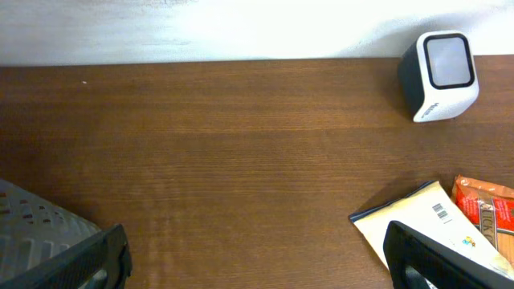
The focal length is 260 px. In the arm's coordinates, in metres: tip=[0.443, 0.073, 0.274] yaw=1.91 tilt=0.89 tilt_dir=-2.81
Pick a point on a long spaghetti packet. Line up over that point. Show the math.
Long spaghetti packet: at (483, 197)
Going straight down, the gripper lands at: (254, 258)
Error right in the image ≈ 0.320 m
Error up in the image ≈ 0.078 m
Image right, in the arm's axes = (cos(yaw), sin(yaw)) = (cos(1.91), sin(1.91)) = (-0.333, 0.943)
Image up, in the arm's axes = (-sin(yaw), cos(yaw)) = (-0.943, -0.333)
Move = error right × image right + error up × image up = 0.320 × (-0.333, 0.943) + 0.078 × (-0.943, -0.333) = (-0.180, 0.276) m
Target = tip + move = (0.443, 0.073) + (-0.180, 0.276) = (0.263, 0.349) m
Distance to move = √((-0.180)² + 0.276²) = 0.330 m
Already lined up (within 0.02 m)? 0.330 ≥ 0.02, so no
